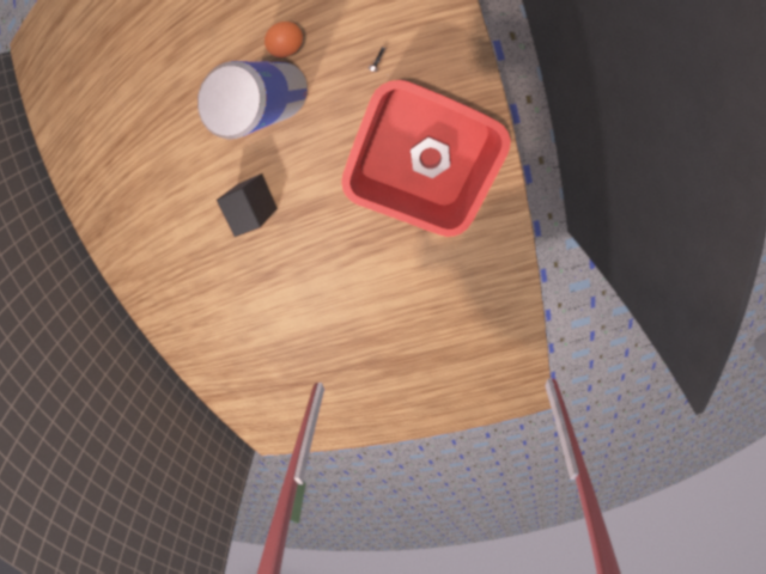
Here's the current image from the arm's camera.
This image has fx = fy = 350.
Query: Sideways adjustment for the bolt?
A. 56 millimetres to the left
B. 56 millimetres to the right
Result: A
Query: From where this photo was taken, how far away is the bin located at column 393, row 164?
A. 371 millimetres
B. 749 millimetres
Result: A
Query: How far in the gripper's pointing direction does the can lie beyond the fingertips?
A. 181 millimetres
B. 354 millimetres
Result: A
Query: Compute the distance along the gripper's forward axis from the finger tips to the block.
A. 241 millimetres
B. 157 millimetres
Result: A
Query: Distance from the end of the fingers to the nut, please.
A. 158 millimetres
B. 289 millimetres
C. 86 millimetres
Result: B
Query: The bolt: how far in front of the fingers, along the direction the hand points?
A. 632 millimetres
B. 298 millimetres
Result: B
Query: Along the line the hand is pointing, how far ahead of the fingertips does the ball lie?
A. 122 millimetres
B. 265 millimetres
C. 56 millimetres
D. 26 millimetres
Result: B
